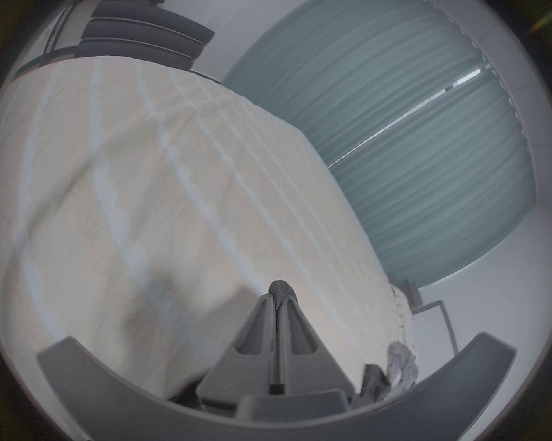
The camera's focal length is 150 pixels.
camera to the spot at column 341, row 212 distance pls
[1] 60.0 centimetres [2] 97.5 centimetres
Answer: 1
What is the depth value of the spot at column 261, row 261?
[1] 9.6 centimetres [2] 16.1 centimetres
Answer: 2
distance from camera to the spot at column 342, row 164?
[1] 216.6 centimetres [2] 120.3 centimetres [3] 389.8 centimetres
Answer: 2
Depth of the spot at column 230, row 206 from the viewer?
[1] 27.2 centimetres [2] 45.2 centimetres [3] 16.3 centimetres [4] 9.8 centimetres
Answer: 3
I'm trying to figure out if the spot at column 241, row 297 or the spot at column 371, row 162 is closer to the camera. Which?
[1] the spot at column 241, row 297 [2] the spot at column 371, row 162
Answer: 1
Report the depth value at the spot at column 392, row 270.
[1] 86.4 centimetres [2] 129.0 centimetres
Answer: 2
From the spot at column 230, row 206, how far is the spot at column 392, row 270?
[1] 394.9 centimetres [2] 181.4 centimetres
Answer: 2
